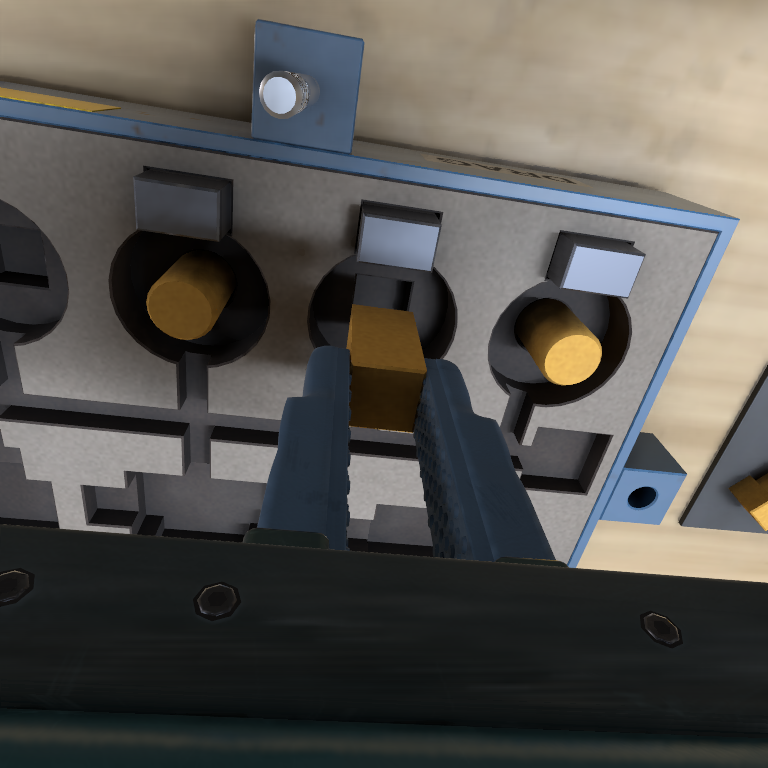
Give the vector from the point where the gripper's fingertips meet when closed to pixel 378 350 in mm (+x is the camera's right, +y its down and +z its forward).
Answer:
(-1, -9, -7)

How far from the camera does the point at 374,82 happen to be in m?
0.196

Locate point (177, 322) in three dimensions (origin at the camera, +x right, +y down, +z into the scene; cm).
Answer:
(-6.7, -2.0, 17.3)

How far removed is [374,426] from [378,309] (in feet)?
0.144

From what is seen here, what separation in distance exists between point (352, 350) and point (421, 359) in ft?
0.062

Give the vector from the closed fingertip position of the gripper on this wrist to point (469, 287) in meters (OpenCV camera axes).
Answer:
(0.030, -0.033, 0.032)

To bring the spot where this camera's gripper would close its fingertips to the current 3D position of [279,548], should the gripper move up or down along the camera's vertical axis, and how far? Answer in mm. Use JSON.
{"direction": "down", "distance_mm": 20}

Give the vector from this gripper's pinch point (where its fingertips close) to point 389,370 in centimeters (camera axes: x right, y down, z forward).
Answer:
(0.2, -0.3, -1.4)

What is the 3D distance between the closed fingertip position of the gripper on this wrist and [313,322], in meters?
0.060

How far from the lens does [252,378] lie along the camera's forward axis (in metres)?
0.198

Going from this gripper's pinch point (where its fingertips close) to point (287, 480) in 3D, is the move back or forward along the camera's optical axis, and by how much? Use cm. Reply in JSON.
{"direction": "back", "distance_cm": 5.9}

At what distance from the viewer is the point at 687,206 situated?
0.185 meters

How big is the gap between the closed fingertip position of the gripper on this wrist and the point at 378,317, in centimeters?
2.5

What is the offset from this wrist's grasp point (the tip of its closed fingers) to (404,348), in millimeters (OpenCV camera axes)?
(6, -10, -3)

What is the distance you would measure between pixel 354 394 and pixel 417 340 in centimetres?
2.7

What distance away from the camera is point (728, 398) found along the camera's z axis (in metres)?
0.273

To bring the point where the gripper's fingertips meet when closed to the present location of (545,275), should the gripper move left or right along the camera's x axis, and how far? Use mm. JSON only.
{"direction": "right", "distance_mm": 56}

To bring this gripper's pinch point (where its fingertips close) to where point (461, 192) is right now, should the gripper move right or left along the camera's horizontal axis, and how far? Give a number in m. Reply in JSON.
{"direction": "right", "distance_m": 0.025}

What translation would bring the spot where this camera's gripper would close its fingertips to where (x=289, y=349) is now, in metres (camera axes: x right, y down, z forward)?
(-0.033, -0.012, 0.040)

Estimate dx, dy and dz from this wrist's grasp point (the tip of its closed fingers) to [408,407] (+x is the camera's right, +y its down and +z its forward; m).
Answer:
(0.007, 0.006, -0.008)
